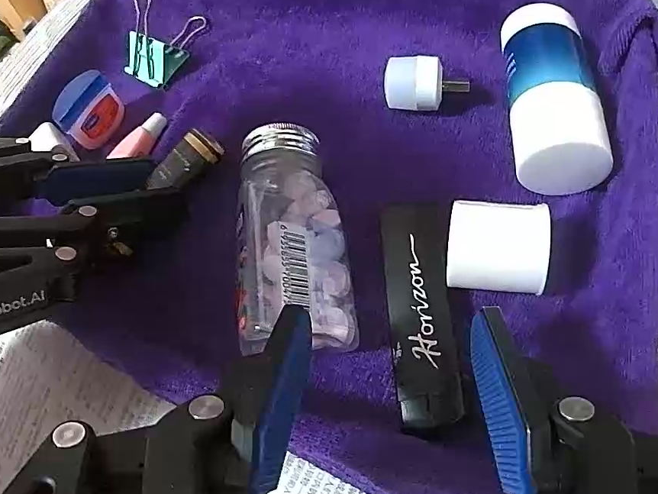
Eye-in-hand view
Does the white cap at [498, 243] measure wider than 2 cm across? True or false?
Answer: True.
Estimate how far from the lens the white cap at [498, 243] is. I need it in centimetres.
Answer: Approximately 14.1 cm.
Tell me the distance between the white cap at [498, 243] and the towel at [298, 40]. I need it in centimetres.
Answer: Close to 16.0 cm.
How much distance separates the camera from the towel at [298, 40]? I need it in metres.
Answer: It's about 0.237 m away.
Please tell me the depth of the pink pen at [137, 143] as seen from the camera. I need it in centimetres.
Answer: Approximately 20.4 cm.
